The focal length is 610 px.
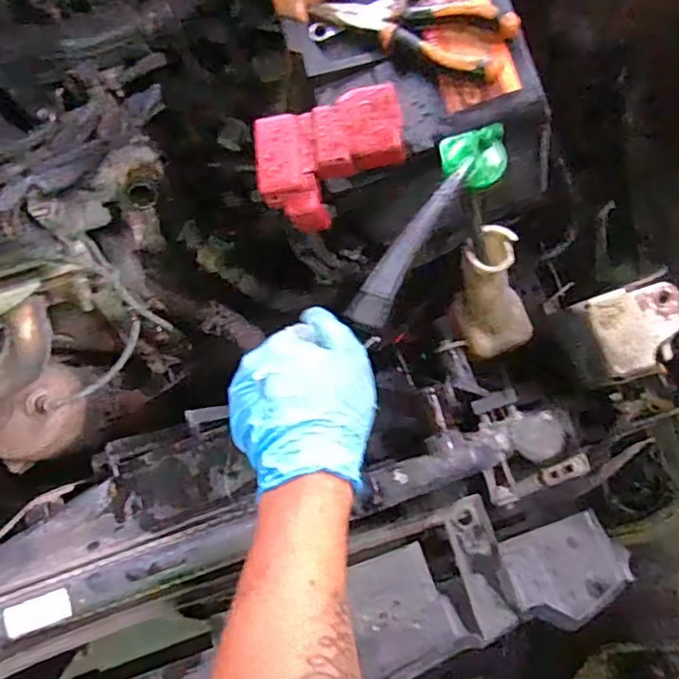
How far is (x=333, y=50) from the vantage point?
44.4 cm

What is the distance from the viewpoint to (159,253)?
72.3cm

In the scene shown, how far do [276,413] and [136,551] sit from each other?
196mm

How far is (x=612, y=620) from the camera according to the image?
3.327ft

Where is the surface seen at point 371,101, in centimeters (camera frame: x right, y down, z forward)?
(2.1, -15.6, 39.1)

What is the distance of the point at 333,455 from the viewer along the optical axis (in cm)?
36.5

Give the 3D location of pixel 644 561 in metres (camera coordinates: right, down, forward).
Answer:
(0.509, 0.368, 1.005)

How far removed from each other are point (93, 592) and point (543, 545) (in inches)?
13.33

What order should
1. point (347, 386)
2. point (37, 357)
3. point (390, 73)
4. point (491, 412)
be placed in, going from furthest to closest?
1. point (37, 357)
2. point (491, 412)
3. point (390, 73)
4. point (347, 386)

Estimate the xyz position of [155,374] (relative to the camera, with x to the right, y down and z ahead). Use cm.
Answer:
(-23.8, 4.4, 83.2)

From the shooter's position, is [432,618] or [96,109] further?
[96,109]

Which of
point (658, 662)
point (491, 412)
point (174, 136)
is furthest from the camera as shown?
point (658, 662)

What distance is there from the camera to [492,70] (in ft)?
1.29

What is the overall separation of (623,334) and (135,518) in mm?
405

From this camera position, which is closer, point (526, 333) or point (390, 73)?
point (390, 73)

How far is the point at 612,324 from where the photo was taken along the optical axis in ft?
1.37

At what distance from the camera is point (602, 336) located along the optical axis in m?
0.42

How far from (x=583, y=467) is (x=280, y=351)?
273 mm

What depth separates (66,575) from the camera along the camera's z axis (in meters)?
0.49

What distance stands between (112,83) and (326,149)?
0.809 ft

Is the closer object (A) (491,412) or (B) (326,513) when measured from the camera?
(B) (326,513)

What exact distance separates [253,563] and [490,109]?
322 mm

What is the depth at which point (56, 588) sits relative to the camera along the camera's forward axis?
1.577 ft
